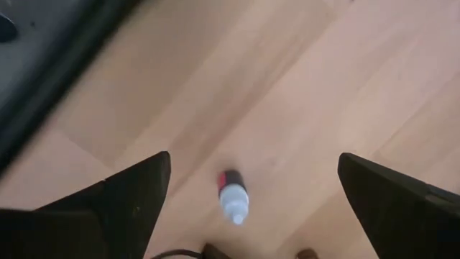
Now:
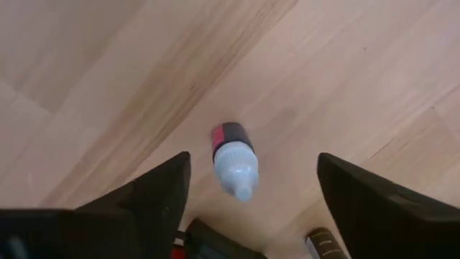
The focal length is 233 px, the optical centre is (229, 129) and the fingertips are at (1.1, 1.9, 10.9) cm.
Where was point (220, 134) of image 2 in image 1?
[223, 179]
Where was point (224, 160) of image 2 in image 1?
[227, 198]
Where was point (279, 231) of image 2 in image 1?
[275, 251]
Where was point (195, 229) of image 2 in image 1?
[208, 251]
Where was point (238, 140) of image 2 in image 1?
[235, 182]
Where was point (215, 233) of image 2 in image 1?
[221, 253]
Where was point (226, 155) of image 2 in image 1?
[228, 194]
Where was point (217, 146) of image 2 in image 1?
[221, 187]
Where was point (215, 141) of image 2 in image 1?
[220, 184]
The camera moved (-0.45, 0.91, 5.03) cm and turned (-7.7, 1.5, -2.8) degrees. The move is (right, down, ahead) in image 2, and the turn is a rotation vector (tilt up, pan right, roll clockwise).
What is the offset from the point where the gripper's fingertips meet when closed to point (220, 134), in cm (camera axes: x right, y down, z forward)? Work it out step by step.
Same point in image 1: (223, 179)
Lens distortion: small, but the point shifts too little to triangulate reliably
Depth by eye ≈ 10.6 cm
Right of the camera = (x - centre x) × depth / focal length = (220 - 229) × 10.6 / 233 = -0.4 cm
Down from the camera = (y - centre y) × depth / focal length = (134 - 129) × 10.6 / 233 = 0.2 cm
From the fingertips = (right, down, depth) - fingertips = (-0.4, 0.2, 10.6) - (1.1, 1.9, 10.9) = (-1.5, -1.7, -0.3) cm
Between the fingers? maybe
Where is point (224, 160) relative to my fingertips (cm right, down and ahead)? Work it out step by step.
Same point in image 1: (227, 198)
Lens distortion: small
Corrected for the turn = (227, 198) rotated by (7.7, -1.5, 2.8) degrees = (219, 165)
Parallax in x = 219 - 224 = -5 px, too small to triangulate
Depth by eye ≈ 9.1 cm
Right of the camera = (x - centre x) × depth / focal length = (224 - 229) × 9.1 / 233 = -0.2 cm
Down from the camera = (y - centre y) × depth / focal length = (160 - 129) × 9.1 / 233 = 1.2 cm
From the fingertips = (right, down, depth) - fingertips = (-0.2, 1.2, 9.1) - (1.1, 1.9, 10.9) = (-1.3, -0.7, -1.8) cm
Between the fingers? maybe
